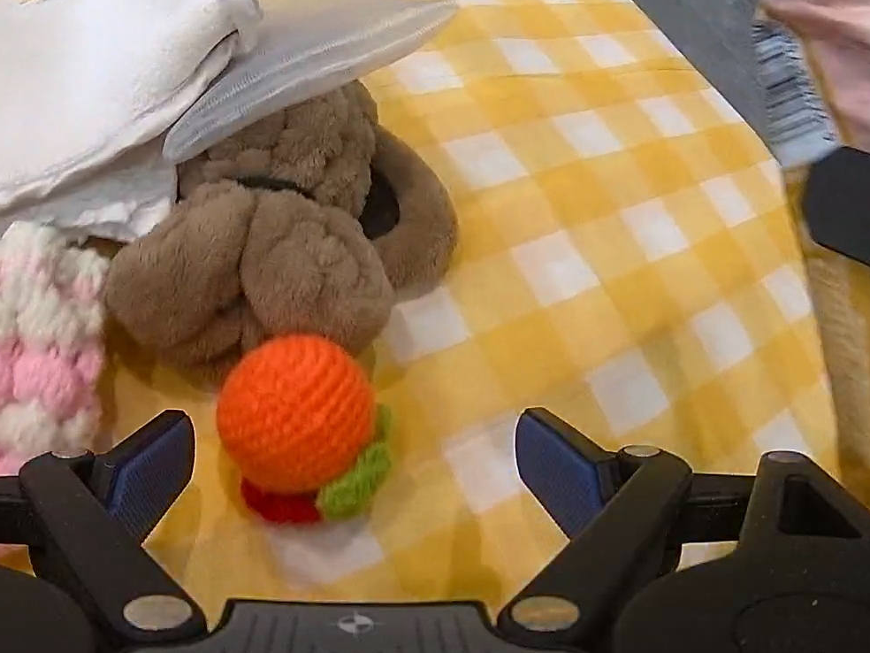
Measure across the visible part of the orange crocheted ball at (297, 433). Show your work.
Real size ≈ 4.1 cm
Opposite edges: (228, 458), (380, 405)
Apparent size = √((380 − 228)² + (458 − 405)²) = 161 px
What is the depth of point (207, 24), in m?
0.176
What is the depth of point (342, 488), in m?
0.159
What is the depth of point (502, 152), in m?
0.269
